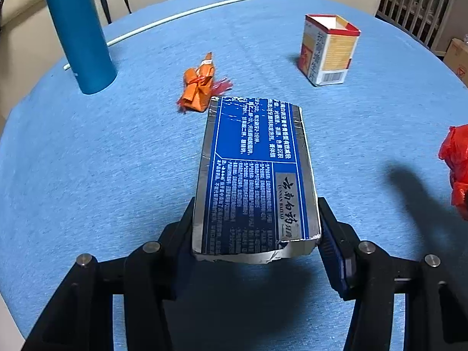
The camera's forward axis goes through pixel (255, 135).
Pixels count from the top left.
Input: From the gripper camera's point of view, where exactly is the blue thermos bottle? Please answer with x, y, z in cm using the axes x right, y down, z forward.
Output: (-21.3, -13.7, 19.8)
